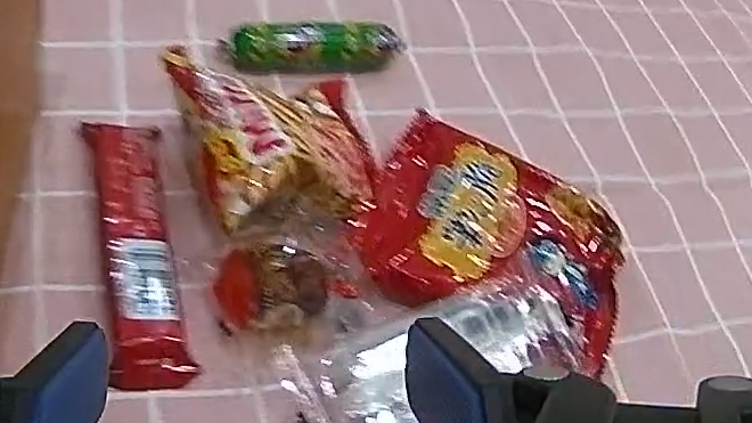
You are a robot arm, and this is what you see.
Which way across the photo must the big red bag at 490,230 be dragged so that it reaches the small round snack? Choose right or left.
(1) left
(2) right
-> (1) left
Is the green sausage down or up from the big red bag at 490,230, going by the image?
(1) up
(2) down
-> (1) up
To reach the green sausage, does the big red bag at 490,230 need to go left or right, judging by the image?
(1) right
(2) left
-> (2) left
Is the width of the small round snack greater than 0.1 m?
(1) Yes
(2) No
-> (2) No
